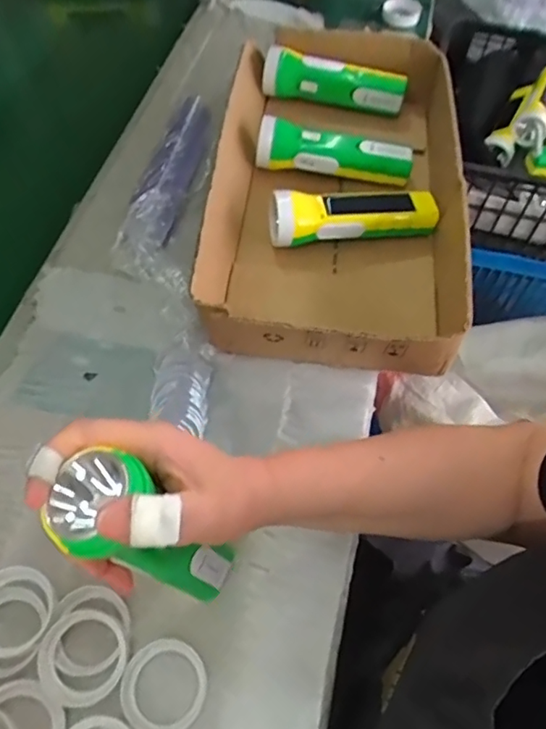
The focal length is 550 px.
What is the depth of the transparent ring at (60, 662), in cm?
34.4
